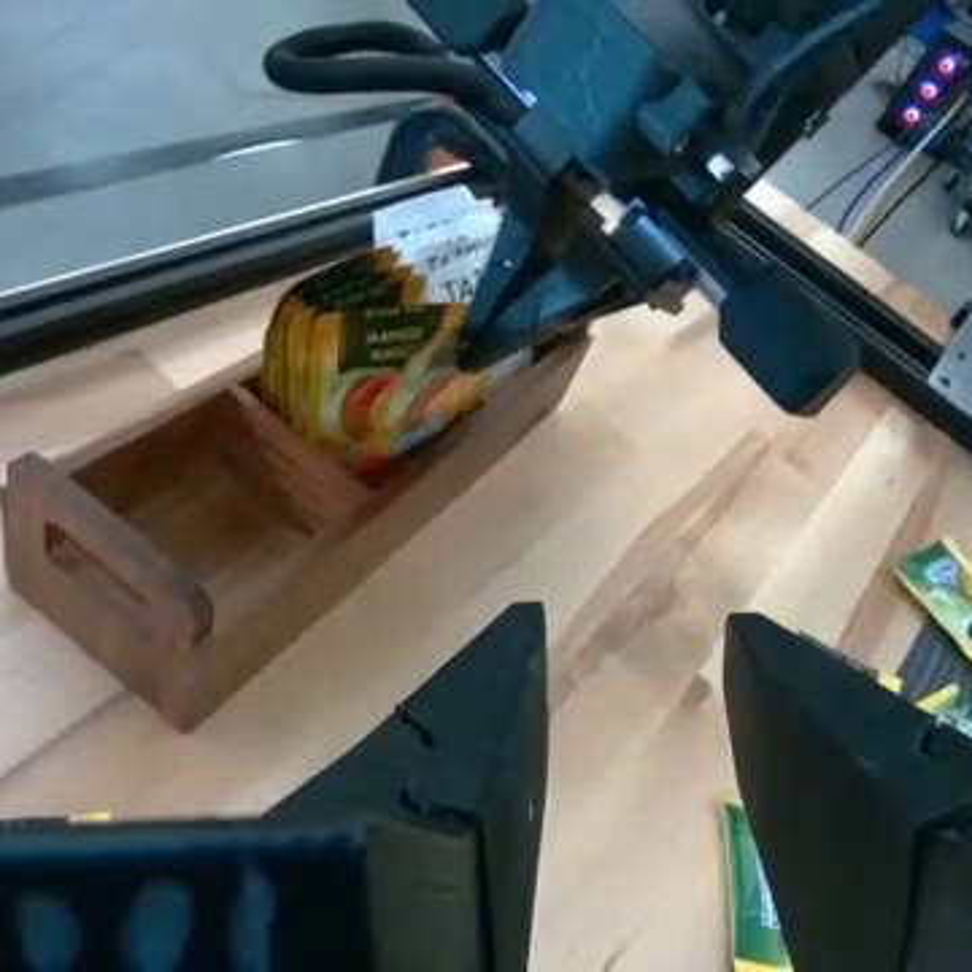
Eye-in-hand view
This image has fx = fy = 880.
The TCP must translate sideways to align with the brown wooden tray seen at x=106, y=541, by 13.4 centimeters left.
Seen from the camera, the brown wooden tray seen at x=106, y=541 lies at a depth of 23.3 centimeters.
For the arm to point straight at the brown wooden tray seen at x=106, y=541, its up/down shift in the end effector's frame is 3.6 centimeters down.
